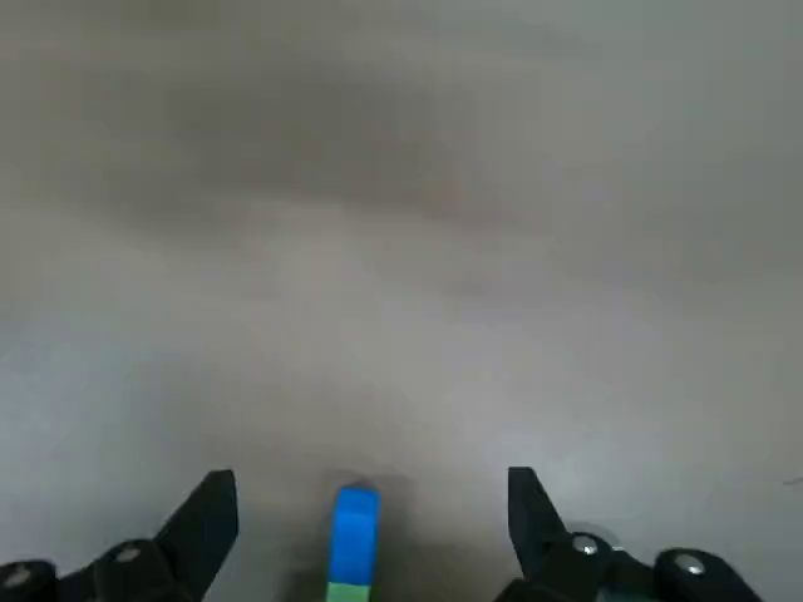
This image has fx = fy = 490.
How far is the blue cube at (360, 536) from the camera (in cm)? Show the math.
Real size: about 1.9 cm
Edges: (333, 534), (376, 538)
Size in pixels = sqrt((376 - 333)^2 + (538 - 534)^2) = 43 px
Depth = focal length * real size / size in pixels = 490 * 1.9 / 43 = 21.7 cm
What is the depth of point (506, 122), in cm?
20.4
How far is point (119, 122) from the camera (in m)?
0.202
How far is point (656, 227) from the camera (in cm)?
21.2
